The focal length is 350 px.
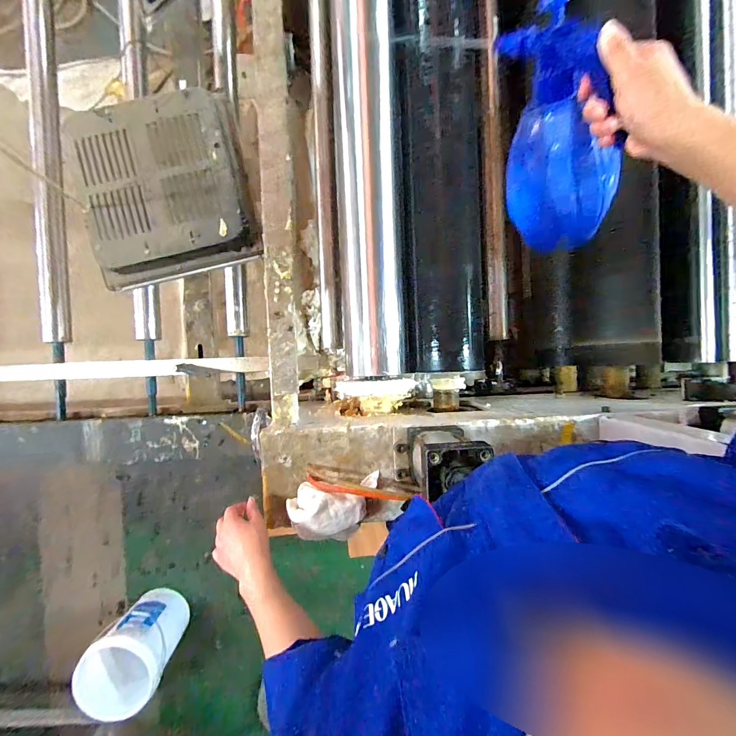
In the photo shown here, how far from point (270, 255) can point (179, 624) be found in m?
1.85

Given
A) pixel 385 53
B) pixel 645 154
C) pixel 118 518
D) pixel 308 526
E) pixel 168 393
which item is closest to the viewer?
pixel 645 154

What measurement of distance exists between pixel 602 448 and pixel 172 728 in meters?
2.44

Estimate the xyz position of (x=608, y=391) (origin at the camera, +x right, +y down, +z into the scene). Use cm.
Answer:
(62.3, 6.1, 89.9)

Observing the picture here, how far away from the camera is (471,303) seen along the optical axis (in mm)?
833

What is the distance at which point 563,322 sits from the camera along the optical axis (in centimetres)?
103.9

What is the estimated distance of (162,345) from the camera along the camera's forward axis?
5.259ft

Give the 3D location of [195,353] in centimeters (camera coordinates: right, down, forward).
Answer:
(-51.2, -4.2, 102.8)

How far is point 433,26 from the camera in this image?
80.5 cm

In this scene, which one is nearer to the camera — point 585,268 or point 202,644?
point 585,268

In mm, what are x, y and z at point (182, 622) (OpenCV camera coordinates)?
(-872, 1197, 1636)

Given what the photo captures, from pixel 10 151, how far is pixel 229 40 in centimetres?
151.2

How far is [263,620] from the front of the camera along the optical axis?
0.44m

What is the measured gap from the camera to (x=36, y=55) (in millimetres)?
922

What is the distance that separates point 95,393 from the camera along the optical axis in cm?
146.5

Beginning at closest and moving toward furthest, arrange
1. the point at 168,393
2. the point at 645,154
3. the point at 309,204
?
the point at 645,154, the point at 309,204, the point at 168,393

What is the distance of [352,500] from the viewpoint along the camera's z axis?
0.58 m

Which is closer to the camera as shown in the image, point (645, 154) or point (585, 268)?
point (645, 154)

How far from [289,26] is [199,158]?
0.99 meters

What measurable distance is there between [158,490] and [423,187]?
1854 mm

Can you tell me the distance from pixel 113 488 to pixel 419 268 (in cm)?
184.6

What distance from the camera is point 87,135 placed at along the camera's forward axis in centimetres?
58.6

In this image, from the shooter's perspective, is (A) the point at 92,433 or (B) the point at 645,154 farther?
(A) the point at 92,433
